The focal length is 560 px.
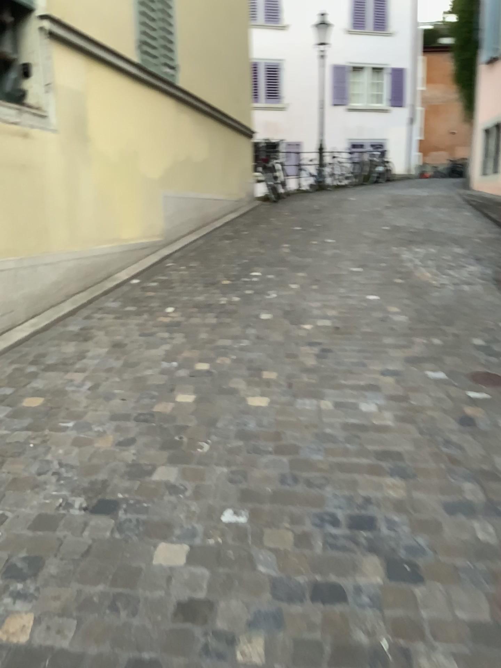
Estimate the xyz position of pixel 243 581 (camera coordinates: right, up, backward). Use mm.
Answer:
(-20, -742, -1623)

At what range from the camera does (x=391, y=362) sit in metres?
3.13

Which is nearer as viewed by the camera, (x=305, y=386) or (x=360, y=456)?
(x=360, y=456)

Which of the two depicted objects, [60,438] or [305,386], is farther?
[305,386]

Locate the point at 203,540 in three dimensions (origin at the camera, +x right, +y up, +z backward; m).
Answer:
(-0.15, -0.68, -1.79)

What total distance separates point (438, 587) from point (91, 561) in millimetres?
1031

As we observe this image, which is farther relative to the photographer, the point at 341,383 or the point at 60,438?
the point at 341,383

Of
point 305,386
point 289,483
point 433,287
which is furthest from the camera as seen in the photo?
point 433,287

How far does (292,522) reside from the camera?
1.87 metres

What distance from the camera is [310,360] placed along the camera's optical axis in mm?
3188

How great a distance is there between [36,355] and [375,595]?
2445mm

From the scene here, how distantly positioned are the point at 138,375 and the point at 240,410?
0.68m

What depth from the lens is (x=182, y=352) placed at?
333cm

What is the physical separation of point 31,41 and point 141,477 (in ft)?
11.0

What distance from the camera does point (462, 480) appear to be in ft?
6.81

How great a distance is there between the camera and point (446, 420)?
2.50m

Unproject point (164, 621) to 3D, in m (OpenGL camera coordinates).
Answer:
(-0.23, -0.79, -1.49)

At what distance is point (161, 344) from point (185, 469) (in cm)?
140

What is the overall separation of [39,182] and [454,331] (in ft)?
9.85

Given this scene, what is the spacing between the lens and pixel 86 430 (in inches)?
96.4

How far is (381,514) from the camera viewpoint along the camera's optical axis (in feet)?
6.25

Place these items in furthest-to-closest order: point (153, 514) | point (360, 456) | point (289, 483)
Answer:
point (360, 456) → point (289, 483) → point (153, 514)

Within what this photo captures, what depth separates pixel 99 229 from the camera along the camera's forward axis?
15.9 feet
